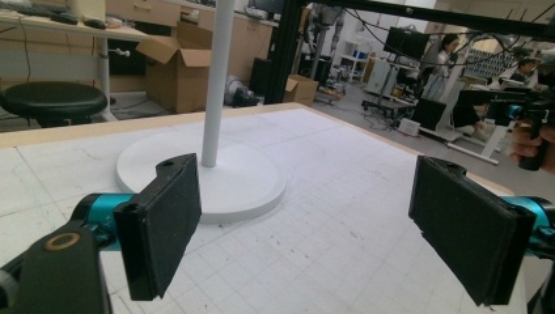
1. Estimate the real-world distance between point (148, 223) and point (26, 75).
1980 mm.
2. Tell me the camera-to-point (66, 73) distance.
1602 mm.
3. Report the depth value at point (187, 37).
2363 mm.
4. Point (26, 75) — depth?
1494 mm.
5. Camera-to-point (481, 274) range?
66 mm.
